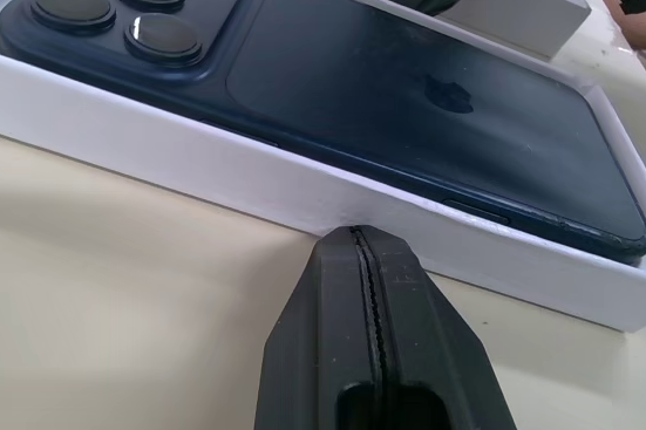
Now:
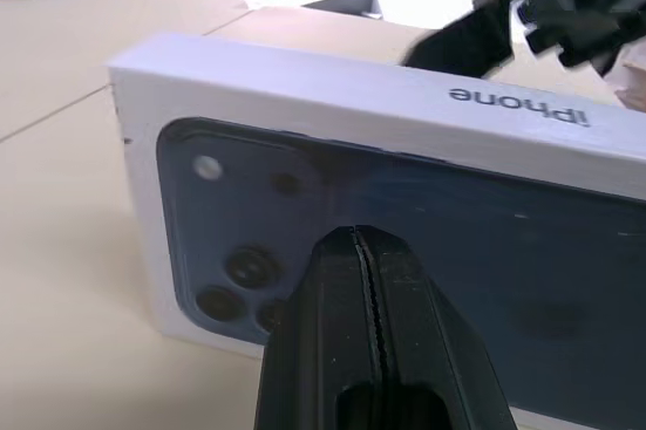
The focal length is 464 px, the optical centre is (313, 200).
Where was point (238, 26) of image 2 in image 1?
out of view
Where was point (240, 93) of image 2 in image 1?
out of view
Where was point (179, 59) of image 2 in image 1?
out of view
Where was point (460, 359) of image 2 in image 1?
on the gripper
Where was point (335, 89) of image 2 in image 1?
out of view
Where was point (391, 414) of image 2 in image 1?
on the gripper
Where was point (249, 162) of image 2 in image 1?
moved
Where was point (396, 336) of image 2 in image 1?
on the gripper
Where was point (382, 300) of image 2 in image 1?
on the gripper
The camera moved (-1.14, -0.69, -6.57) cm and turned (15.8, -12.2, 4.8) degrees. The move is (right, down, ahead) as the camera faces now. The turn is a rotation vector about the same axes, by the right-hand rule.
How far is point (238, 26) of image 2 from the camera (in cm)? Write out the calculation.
In image 1: out of view, so can't triangulate
Estimated depth ≈ 52.7 cm
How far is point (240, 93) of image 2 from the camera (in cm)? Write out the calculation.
In image 1: out of view, so can't triangulate
Estimated depth ≈ 10.1 cm
